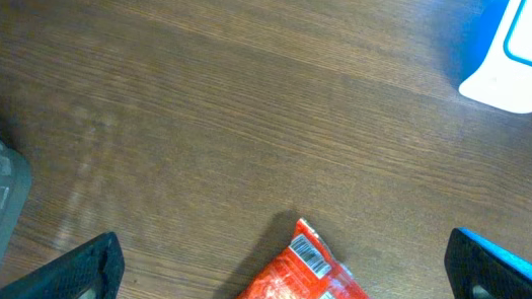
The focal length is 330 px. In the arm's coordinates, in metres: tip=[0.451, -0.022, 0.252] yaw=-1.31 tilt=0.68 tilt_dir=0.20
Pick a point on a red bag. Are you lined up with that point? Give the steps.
Red bag: pixel (304, 284)
Going straight down, the gripper lands at: (273, 218)
Gap right in the picture ≈ 0.029 m
Gap up in the picture ≈ -0.056 m
Picture right, in the arm's axes = (cos(yaw), sin(yaw)) = (cos(-1.31), sin(-1.31)) = (0.258, -0.966)
Picture up, in the arm's axes = (-sin(yaw), cos(yaw)) = (0.966, 0.258)
Move = gap right × picture right + gap up × picture up = 0.029 × (0.258, -0.966) + (-0.056) × (0.966, 0.258) = (-0.047, -0.042) m
New position = tip + move = (0.451, -0.022) + (-0.047, -0.042) = (0.404, -0.064) m
Length of the move = √((-0.047)² + (-0.042)²) = 0.063 m
Lined up (within 0.02 m)? 0.063 ≥ 0.02, so no
